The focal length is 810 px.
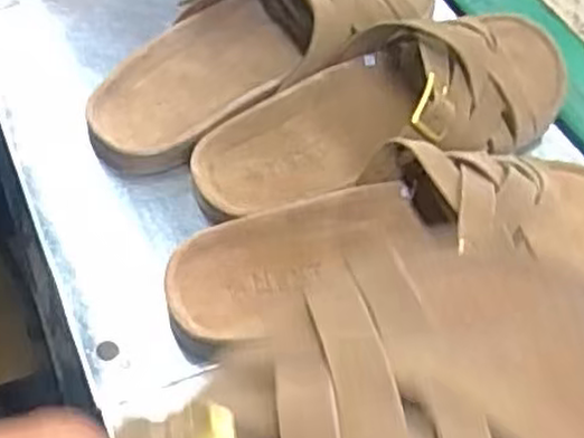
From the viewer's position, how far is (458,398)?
0.23 metres

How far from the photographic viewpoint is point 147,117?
45.7cm

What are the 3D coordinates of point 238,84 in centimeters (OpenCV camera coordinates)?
(-3.2, -7.9, 46.7)

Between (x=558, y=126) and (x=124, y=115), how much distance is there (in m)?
0.26

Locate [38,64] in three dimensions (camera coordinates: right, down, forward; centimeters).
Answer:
(-16.8, -10.2, 51.8)

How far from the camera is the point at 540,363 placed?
23.9 centimetres

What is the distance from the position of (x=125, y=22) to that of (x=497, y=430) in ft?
1.23

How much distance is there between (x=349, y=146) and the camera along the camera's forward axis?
0.46 meters

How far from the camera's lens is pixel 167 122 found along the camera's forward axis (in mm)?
451

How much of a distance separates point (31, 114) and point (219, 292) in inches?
9.67

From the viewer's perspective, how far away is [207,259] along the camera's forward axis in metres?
0.40

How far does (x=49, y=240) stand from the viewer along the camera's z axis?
1.368ft

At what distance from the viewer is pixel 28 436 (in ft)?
0.95

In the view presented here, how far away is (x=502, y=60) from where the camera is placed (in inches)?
18.23

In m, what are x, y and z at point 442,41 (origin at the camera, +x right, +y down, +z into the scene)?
(0.082, -0.098, 0.445)

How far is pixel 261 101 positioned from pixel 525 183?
0.15m
